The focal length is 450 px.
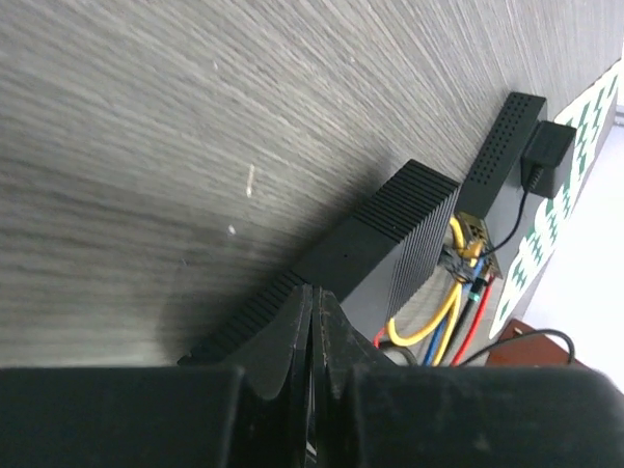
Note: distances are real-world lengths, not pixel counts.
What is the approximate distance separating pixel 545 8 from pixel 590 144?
47.3cm

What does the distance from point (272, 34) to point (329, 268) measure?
8.5cm

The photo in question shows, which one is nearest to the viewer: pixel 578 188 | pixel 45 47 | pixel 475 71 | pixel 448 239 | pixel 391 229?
pixel 45 47

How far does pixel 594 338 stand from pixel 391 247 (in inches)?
33.16

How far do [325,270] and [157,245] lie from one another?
0.220 ft

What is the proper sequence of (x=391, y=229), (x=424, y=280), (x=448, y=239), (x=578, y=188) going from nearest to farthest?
(x=391, y=229) < (x=424, y=280) < (x=448, y=239) < (x=578, y=188)

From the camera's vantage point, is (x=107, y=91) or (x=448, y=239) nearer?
(x=107, y=91)

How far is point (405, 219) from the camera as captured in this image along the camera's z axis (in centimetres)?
18.9

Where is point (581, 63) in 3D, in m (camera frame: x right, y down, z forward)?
(0.285, -0.180, 0.468)

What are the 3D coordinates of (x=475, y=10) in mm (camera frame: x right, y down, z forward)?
(86, -117, 234)

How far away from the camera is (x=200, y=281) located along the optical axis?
153 millimetres

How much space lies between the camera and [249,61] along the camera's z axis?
5.30 inches

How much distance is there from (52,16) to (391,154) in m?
0.160

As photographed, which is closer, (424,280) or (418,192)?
(418,192)

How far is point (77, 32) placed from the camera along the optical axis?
97mm

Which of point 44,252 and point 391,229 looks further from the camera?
point 391,229

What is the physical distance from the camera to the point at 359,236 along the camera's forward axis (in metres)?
0.185

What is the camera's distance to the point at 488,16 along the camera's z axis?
0.819 feet

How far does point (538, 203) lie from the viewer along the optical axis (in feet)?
1.378

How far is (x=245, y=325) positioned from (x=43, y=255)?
0.244 feet

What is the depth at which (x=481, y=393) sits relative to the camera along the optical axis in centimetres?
3.2

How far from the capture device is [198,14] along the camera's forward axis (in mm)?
116

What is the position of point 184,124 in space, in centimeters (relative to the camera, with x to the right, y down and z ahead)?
(-3.5, -3.1, 12.5)
